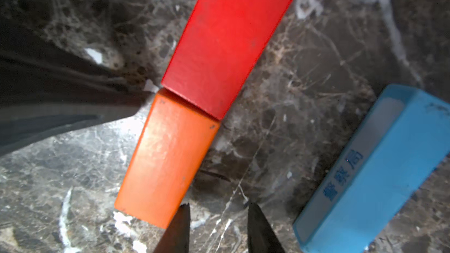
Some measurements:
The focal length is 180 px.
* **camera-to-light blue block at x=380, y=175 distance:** 8.0 cm
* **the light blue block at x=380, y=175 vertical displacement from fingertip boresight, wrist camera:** up: 2.8 cm
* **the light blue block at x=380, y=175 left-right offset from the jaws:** right: 7.2 cm
